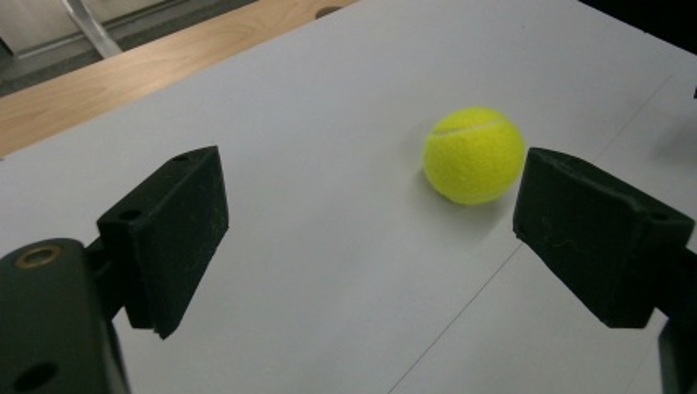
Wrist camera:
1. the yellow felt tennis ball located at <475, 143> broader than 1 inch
yes
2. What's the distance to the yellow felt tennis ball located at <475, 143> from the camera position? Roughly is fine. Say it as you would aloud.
nine inches
